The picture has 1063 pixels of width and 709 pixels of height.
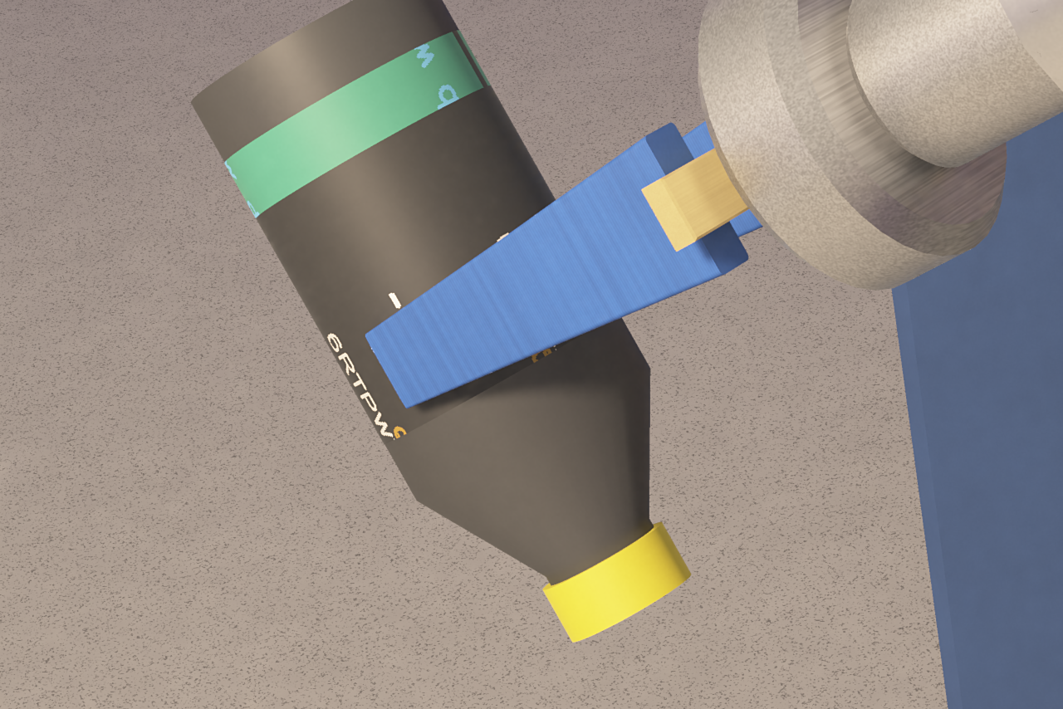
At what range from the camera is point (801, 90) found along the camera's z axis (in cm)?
71.7

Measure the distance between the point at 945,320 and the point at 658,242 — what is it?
913 mm

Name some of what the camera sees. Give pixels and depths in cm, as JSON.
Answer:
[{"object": "bottle", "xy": [390, 216], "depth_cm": 78.9}]

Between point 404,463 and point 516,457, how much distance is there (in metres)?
0.03

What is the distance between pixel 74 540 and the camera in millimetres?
2973

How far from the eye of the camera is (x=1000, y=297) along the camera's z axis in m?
1.64

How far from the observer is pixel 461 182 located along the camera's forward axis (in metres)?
0.79

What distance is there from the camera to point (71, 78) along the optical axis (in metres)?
3.90

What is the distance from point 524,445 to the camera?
2.591ft

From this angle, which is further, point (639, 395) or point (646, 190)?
point (639, 395)

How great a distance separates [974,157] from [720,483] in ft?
7.07

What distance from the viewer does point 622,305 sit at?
2.447 feet

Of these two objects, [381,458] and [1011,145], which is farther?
[381,458]

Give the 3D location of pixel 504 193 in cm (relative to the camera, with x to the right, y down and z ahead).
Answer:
(-0.6, -3.4, 79.6)

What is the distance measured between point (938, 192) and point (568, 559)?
0.13 meters

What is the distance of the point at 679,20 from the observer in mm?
3769

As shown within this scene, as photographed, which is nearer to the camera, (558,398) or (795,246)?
(795,246)

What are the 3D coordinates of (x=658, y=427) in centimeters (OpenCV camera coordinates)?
(10.0, 5.8, 298.3)
